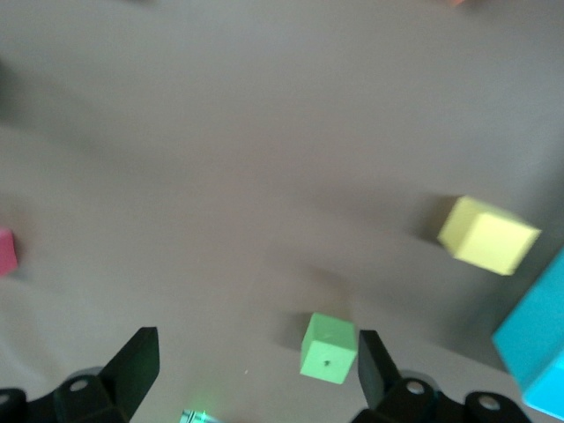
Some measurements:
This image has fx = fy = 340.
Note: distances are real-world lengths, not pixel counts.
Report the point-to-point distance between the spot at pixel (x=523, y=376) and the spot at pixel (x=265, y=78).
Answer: 46.4 cm
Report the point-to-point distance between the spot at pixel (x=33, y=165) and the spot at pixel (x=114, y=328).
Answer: 26.9 cm
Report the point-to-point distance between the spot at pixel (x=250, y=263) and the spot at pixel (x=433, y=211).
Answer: 24.9 cm
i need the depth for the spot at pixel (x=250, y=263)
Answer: 47.5 cm
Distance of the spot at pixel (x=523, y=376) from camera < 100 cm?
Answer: yes
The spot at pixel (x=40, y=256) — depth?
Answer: 50.5 cm
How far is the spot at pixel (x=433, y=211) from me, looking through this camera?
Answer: 42.9 cm
